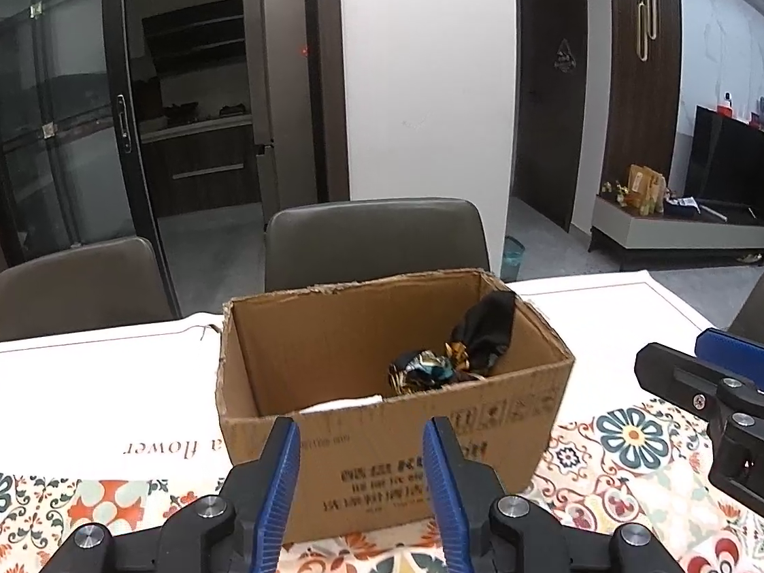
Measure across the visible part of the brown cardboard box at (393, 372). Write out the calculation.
Actual size ≈ 20.0 cm
Opposite edges: (380, 280), (414, 519)
Size in the image = √((414 − 380)² + (519 − 280)²) = 241 px
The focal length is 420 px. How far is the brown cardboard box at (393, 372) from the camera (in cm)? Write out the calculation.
Depth = focal length × actual size ÷ size in the image = 420 × 20.0 ÷ 241 = 34.9 cm
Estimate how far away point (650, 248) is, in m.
2.07
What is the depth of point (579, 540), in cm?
7.0
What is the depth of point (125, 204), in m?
1.34
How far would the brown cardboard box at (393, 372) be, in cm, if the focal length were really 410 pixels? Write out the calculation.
Depth = focal length × actual size ÷ size in the image = 410 × 20.0 ÷ 241 = 34.0 cm
